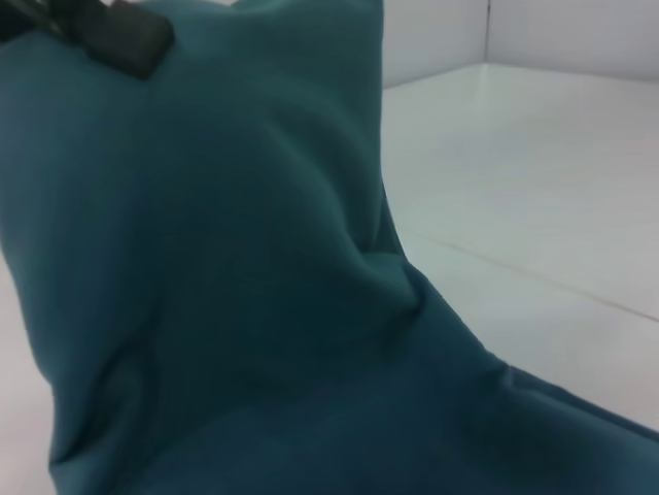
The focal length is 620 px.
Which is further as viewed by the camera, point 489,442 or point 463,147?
point 463,147

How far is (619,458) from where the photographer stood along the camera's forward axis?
266 millimetres

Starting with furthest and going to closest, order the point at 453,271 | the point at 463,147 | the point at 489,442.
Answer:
the point at 463,147 > the point at 453,271 > the point at 489,442

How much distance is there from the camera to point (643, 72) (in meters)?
0.910

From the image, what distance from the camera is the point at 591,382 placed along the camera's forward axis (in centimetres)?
31.7

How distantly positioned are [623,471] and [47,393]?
0.279m

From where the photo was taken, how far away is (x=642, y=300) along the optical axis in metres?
0.384

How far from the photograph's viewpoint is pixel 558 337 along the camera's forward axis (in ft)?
1.160

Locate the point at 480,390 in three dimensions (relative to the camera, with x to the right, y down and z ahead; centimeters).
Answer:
(7.0, 6.8, 30.4)

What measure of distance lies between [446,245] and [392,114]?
16.13 inches

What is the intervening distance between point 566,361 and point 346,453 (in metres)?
0.135

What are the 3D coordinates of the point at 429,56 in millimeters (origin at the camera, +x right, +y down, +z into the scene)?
(158, -323, 1044)

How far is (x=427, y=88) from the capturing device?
0.970 meters

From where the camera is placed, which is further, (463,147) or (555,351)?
(463,147)

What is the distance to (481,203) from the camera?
0.540 metres

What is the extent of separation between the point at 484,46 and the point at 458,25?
79 millimetres

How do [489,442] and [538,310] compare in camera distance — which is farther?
[538,310]

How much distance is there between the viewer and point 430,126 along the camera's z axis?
2.548ft

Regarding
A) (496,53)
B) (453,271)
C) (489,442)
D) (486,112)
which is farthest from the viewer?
(496,53)

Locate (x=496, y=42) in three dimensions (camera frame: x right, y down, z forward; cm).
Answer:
(28.0, -35.9, 108.9)

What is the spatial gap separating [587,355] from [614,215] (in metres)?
0.205

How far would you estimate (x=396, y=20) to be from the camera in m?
0.970

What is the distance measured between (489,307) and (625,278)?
0.322ft
